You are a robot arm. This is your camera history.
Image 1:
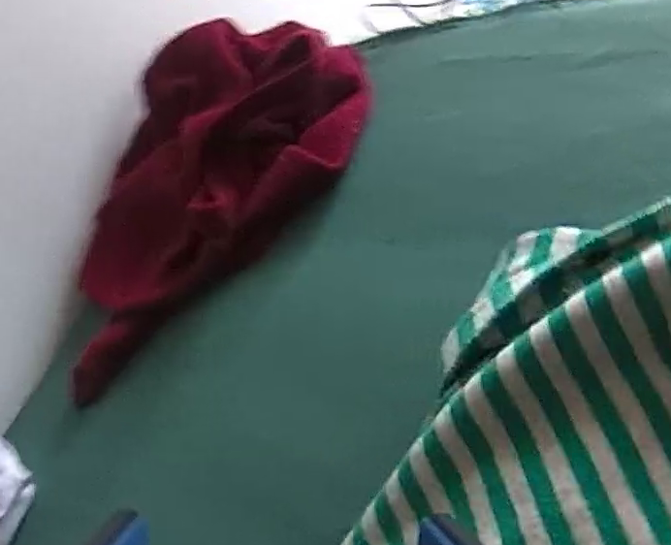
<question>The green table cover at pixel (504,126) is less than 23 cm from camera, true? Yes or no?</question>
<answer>no</answer>
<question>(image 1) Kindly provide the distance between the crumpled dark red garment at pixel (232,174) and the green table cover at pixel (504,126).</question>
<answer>~22.1 cm</answer>
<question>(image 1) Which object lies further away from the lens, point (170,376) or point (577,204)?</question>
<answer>point (170,376)</answer>
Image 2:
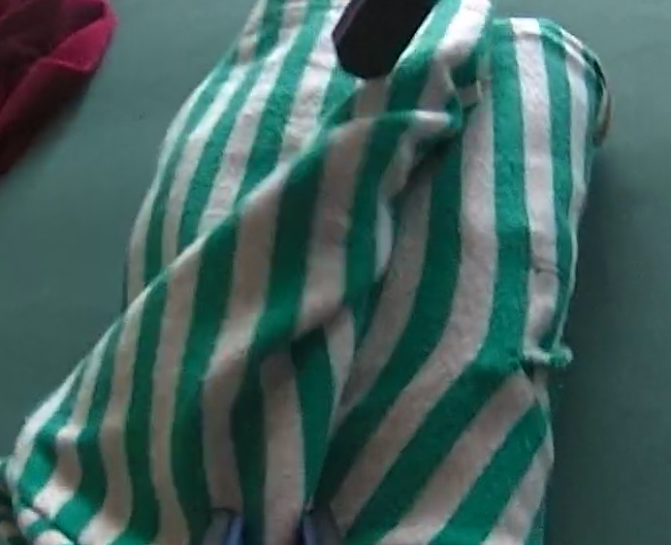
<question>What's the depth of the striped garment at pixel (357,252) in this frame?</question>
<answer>~19.2 cm</answer>
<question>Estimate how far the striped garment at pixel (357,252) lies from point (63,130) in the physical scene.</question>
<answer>~38.2 cm</answer>
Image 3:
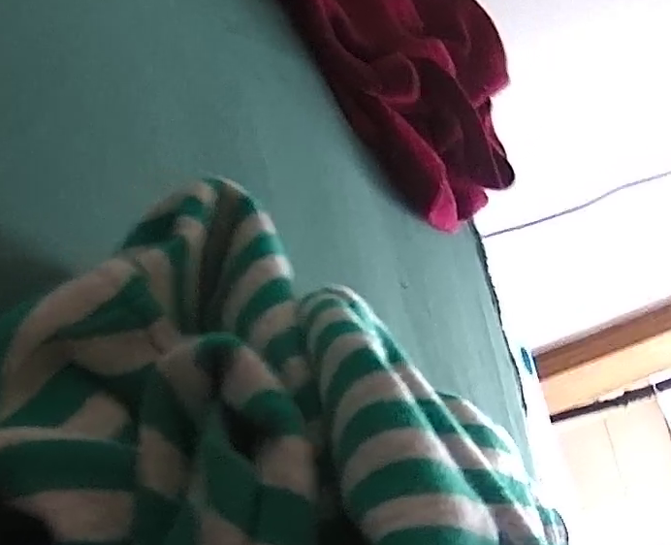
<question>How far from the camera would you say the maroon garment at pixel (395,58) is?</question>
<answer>~51.6 cm</answer>
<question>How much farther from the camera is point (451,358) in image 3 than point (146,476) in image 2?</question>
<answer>32.1 cm</answer>
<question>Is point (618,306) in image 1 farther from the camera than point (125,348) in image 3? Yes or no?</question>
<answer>yes</answer>
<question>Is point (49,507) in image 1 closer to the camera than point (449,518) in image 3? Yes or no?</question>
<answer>no</answer>
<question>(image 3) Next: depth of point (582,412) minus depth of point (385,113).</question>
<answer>~123.3 cm</answer>
